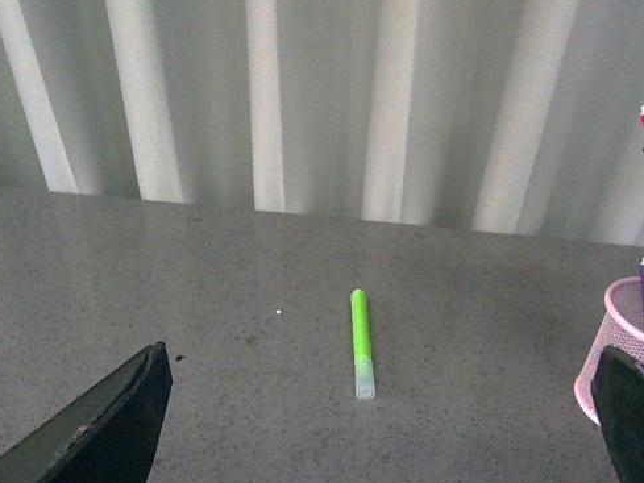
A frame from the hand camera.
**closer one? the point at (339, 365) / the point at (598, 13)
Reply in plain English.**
Going with the point at (339, 365).

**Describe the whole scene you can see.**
A dark grey, speckled surface stretches out in front of a pale curtain-like backdrop with vertical folds. A bright green tube with a paler, translucent end lies near the middle, and a pink mesh container is partly visible at the right edge. Two dark gripper fingers show at the lower left and right.

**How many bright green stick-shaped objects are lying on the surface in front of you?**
Just one.

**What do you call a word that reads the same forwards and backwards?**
It's called a palindrome.

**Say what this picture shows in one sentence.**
It shows a green tube-like object lying on a dark grey surface between two dark gripper fingers, with a pink mesh container at the right and a pale, folded backdrop behind.

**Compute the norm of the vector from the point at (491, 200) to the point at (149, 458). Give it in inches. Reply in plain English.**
~24.9in

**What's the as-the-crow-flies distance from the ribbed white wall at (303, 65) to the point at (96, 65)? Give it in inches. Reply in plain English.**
roughly 10.6in

